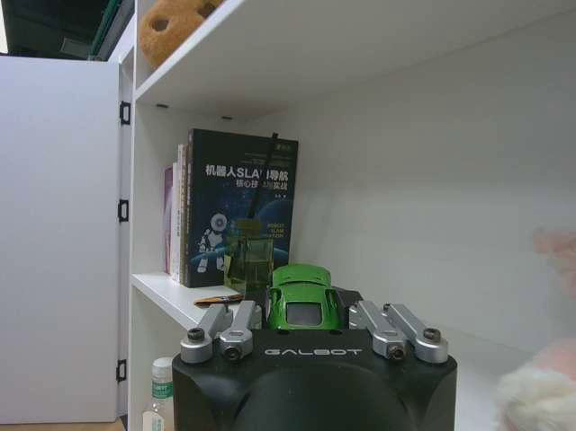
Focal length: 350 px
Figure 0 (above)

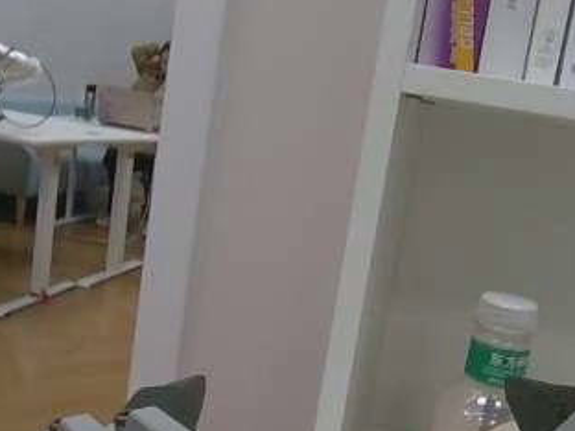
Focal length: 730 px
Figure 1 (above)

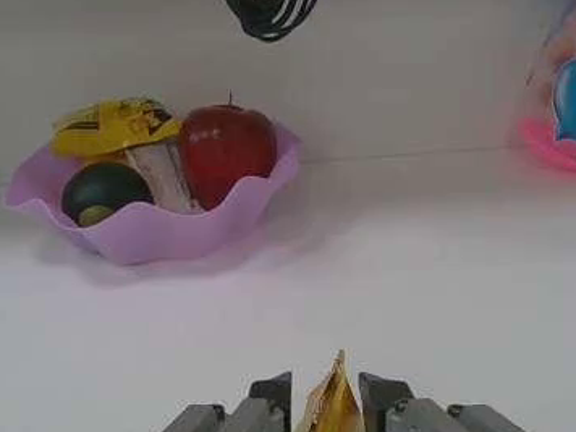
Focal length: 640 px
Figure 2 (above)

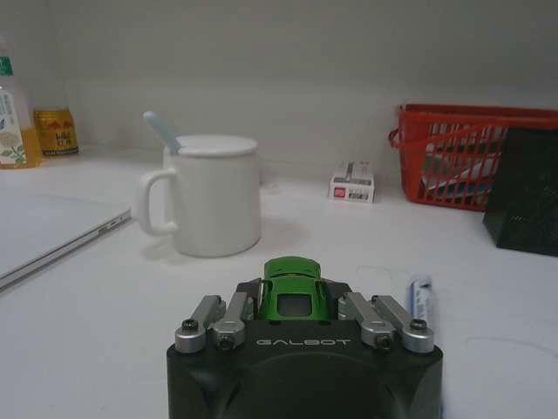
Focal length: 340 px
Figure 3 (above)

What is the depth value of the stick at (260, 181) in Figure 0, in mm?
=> 543 mm
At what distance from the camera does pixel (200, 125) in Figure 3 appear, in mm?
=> 683 mm
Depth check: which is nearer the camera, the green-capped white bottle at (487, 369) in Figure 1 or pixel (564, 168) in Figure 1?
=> The green-capped white bottle at (487, 369) in Figure 1
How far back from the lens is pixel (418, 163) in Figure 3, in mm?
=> 422 mm
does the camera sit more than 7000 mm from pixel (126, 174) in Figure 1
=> No
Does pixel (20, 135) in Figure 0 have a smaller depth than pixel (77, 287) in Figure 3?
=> No
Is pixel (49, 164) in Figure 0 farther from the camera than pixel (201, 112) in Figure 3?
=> Yes
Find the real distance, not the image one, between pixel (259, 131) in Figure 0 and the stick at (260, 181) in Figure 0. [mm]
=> 235 mm
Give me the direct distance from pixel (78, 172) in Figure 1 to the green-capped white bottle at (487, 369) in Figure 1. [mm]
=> 4557 mm
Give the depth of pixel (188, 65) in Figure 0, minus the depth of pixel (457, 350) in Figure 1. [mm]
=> -223 mm
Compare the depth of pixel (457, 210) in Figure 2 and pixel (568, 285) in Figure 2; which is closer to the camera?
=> Pixel (568, 285) in Figure 2
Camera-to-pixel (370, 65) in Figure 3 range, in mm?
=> 551 mm
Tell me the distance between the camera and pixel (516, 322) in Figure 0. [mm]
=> 345 mm
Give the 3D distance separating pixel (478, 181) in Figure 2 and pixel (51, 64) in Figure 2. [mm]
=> 381 mm
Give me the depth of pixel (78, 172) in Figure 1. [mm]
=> 4765 mm
